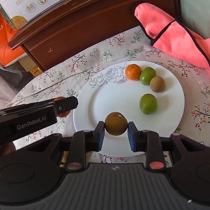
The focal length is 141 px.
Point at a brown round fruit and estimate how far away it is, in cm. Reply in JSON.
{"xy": [116, 123], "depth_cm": 13.8}
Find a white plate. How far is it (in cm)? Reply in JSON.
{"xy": [177, 85], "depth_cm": 23.3}
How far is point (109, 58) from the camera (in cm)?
35.5
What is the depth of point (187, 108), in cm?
21.4
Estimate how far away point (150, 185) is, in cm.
4.4
